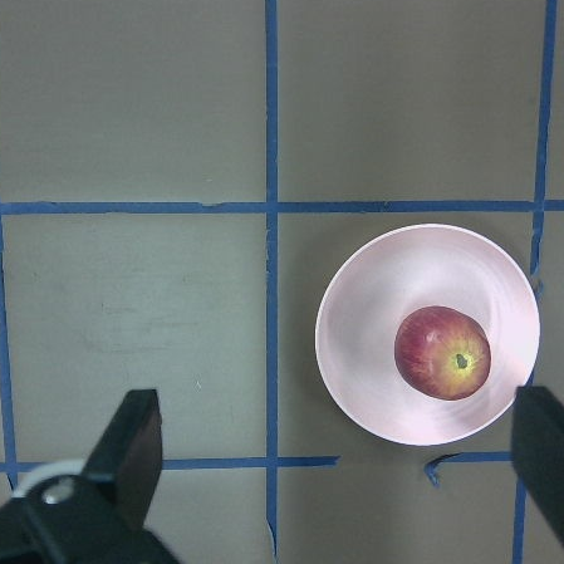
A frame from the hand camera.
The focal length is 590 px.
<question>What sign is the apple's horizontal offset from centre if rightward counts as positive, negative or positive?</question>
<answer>positive</answer>
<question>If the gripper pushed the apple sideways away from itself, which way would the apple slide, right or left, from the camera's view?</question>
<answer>right</answer>
